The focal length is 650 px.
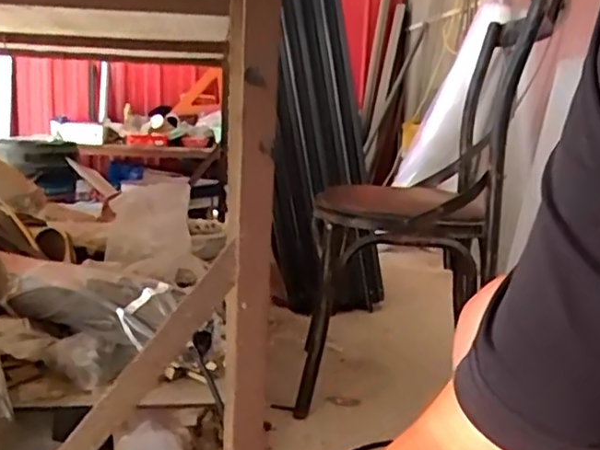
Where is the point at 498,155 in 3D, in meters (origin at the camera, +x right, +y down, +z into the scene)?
(0.396, -0.138, 1.296)

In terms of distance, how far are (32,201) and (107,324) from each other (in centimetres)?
172.8

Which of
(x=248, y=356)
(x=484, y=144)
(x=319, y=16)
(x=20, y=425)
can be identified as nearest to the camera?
(x=248, y=356)

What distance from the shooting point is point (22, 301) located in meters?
1.016

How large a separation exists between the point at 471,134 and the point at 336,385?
2.341 ft

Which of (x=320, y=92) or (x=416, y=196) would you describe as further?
(x=320, y=92)

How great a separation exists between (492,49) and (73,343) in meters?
1.238

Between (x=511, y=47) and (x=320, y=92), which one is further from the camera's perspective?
(x=320, y=92)

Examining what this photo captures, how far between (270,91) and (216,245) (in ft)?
3.863

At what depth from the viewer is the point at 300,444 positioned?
1.240m

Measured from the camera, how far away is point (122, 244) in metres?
1.418

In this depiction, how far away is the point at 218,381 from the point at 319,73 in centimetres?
122.0

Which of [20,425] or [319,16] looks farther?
[319,16]

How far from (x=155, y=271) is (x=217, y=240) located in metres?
0.435

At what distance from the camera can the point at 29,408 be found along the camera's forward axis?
901 mm

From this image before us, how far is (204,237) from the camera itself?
1675 mm

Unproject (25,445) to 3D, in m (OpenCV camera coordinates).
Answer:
(-0.397, 0.320, 0.937)

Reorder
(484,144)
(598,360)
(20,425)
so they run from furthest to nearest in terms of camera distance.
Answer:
1. (484,144)
2. (20,425)
3. (598,360)

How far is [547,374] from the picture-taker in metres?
0.298

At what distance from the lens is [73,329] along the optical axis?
41.11 inches

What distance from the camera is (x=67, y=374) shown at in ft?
3.101

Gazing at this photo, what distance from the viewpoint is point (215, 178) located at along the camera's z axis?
107.55 inches

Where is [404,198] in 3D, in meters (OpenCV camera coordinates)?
(0.269, -0.069, 1.677)
